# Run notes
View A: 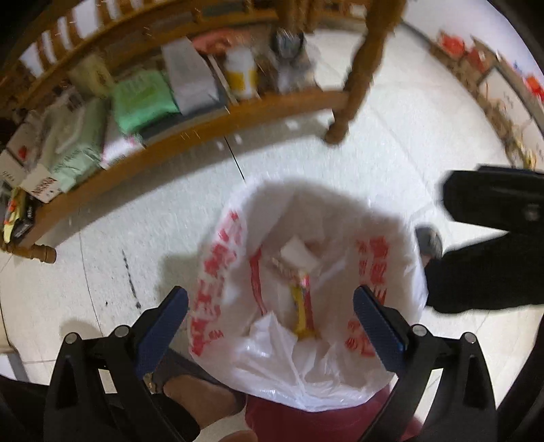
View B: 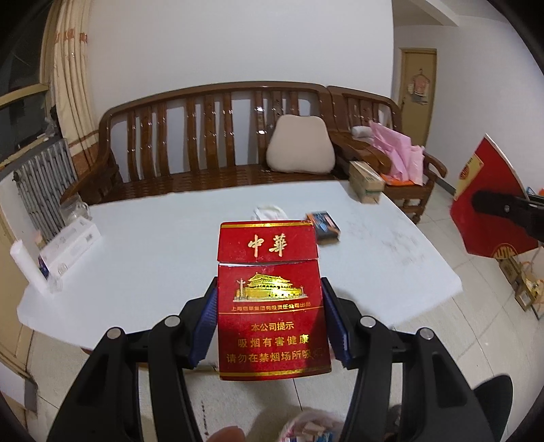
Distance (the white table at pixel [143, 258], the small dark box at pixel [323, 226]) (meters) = 0.380
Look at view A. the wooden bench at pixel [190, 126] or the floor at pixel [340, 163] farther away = floor
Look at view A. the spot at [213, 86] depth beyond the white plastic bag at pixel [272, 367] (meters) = 0.075
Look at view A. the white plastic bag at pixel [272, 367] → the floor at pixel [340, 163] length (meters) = 0.464
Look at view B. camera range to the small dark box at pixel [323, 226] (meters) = 0.417
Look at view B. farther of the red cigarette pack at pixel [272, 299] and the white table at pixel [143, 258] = white table
